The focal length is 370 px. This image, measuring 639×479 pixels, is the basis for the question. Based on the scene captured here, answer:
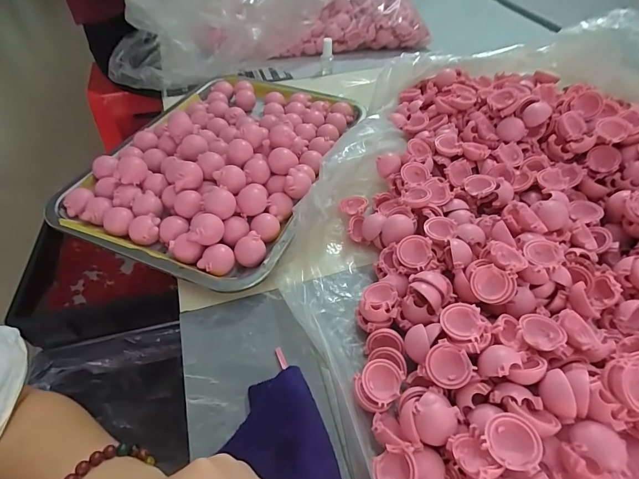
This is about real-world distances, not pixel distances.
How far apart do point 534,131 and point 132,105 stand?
3.859 ft

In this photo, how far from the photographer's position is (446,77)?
1.702 feet

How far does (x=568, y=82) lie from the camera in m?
0.49

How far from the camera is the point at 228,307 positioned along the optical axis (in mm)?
329

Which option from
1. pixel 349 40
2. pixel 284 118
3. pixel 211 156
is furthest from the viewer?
pixel 349 40

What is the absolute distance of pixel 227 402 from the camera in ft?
0.90

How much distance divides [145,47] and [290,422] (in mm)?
711

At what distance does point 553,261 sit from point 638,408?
0.12 m

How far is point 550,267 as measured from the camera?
29.5cm

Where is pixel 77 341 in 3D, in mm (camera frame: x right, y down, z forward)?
(-623, 263, 944)

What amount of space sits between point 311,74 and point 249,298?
1.413ft

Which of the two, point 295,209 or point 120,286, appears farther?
point 120,286

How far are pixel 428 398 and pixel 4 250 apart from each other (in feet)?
7.17

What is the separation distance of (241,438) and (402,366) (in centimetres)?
12.2

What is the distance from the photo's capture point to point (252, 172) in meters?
0.40

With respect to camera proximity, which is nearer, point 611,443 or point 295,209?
point 611,443

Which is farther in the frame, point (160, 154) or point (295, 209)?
point (160, 154)

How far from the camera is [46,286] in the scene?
1.01 m

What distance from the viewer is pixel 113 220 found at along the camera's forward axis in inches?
14.60

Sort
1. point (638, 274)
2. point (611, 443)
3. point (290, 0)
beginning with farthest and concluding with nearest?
1. point (290, 0)
2. point (638, 274)
3. point (611, 443)

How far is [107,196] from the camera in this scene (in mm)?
389

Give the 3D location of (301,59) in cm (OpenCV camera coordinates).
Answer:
(-3.3, -32.7, 66.6)

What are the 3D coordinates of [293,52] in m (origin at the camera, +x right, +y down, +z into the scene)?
(-0.047, -0.332, 0.650)
